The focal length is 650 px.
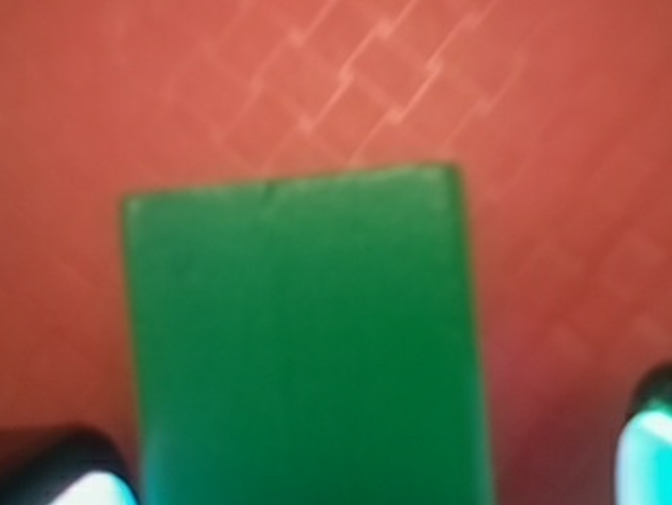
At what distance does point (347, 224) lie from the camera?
54 mm

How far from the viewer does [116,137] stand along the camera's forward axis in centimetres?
8.4

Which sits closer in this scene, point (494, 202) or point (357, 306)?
point (357, 306)

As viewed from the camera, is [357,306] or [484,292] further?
[484,292]

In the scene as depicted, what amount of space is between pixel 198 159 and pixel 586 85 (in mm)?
52

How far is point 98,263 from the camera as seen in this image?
0.08 meters

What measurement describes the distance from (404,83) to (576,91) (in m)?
0.02

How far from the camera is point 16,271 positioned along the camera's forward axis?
8.4cm

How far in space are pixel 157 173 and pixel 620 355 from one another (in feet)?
0.21

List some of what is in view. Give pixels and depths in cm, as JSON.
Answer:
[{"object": "green block", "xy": [314, 441], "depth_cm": 5.4}]

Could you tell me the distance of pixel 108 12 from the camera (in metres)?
0.08

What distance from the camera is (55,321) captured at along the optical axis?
84 mm

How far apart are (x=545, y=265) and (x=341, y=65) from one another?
1.47 inches

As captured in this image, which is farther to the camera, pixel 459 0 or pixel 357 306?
pixel 459 0

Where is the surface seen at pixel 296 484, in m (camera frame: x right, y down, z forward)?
(-0.003, 0.019, 0.055)

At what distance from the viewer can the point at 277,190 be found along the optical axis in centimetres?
5.4

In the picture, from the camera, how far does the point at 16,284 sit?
84 millimetres

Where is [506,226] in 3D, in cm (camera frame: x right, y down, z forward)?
(2.2, -0.3, 8.3)
